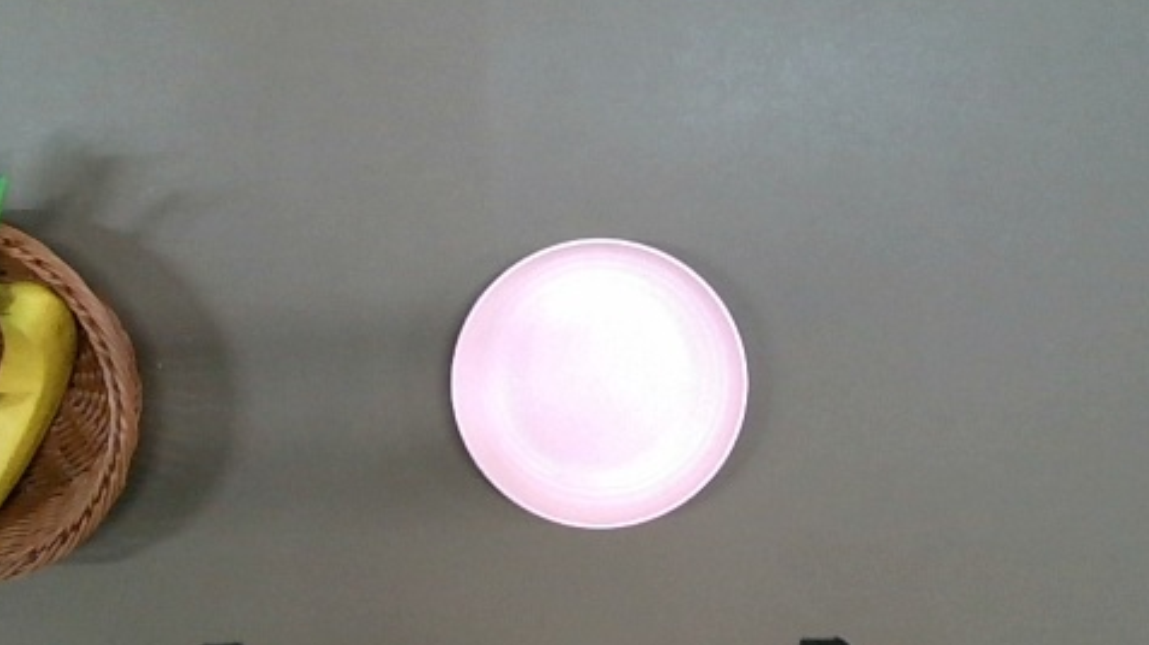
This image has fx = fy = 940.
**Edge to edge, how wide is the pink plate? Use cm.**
19.5 cm wide.

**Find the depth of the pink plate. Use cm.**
Around 62.9 cm.

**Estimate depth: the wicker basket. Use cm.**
The camera is 63.4 cm from the wicker basket.

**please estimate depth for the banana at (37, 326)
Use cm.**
I'd say 57.6 cm.

